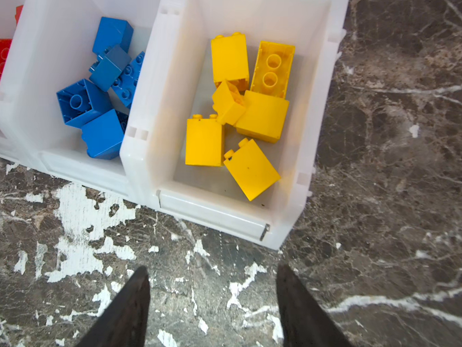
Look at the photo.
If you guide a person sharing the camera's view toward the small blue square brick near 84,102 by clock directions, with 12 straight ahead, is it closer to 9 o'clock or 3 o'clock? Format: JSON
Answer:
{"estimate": "9 o'clock"}
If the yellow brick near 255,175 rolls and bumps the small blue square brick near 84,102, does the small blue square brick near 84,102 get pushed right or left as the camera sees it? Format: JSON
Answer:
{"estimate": "left"}
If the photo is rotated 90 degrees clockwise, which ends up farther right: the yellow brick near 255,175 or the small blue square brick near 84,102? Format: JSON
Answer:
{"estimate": "the small blue square brick"}
